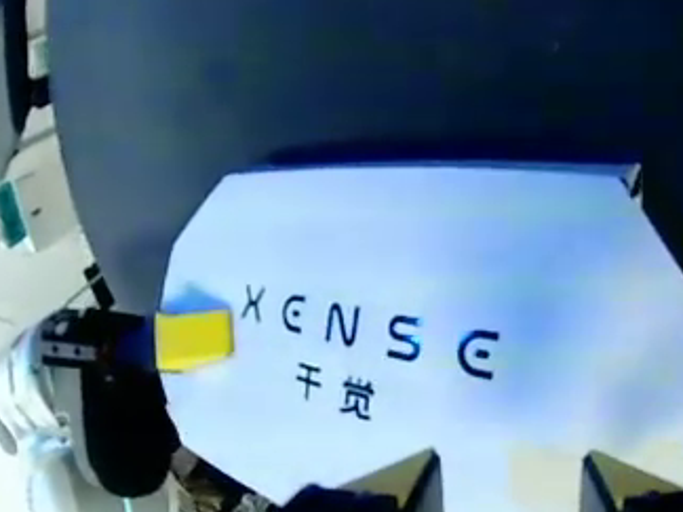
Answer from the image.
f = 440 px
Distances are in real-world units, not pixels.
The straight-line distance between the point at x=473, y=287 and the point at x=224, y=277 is 13.6 centimeters.
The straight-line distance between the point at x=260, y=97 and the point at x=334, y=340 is 15.0 centimeters.
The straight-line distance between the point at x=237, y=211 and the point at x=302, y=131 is 5.4 centimeters.
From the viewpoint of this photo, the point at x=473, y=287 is 13.9 centimeters away.
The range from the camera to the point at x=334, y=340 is 17.2 centimeters.
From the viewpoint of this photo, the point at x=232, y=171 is 29.0 centimeters away.
